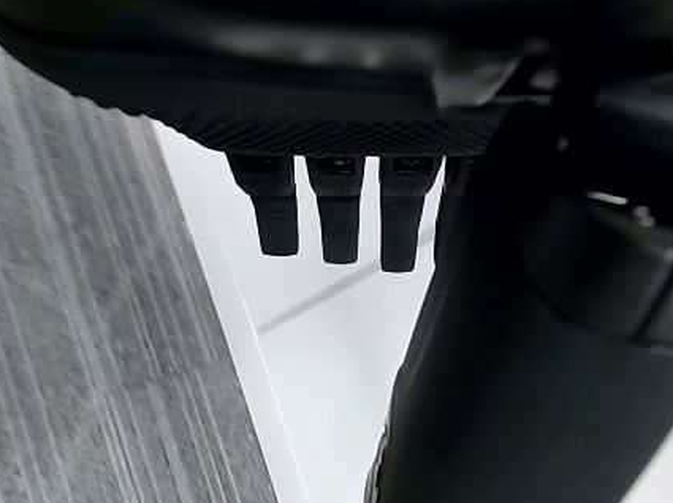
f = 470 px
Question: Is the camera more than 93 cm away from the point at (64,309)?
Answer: Nope

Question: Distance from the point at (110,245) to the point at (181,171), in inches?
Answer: About 5.2 in

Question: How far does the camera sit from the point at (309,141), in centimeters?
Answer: About 8.1 cm

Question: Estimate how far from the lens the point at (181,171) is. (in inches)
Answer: About 26.1 in

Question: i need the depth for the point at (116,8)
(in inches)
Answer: About 2.0 in

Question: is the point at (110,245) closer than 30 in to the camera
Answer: Yep

